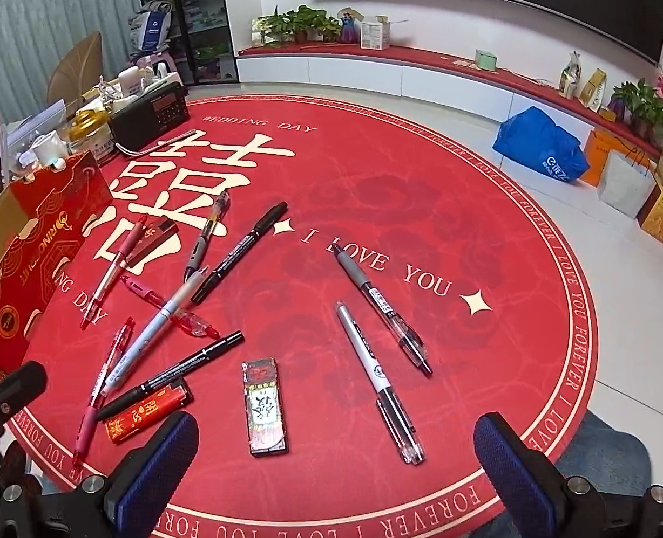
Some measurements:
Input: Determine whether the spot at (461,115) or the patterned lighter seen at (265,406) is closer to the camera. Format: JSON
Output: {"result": "patterned lighter seen at (265,406)"}
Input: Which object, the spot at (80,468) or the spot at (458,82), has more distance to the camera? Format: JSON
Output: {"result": "spot at (458,82)"}
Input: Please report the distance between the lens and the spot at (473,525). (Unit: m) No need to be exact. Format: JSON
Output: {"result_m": 0.14}
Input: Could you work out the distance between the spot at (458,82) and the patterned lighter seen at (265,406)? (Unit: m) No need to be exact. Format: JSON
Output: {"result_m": 1.64}
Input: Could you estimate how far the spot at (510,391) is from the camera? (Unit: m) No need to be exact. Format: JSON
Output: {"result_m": 0.20}
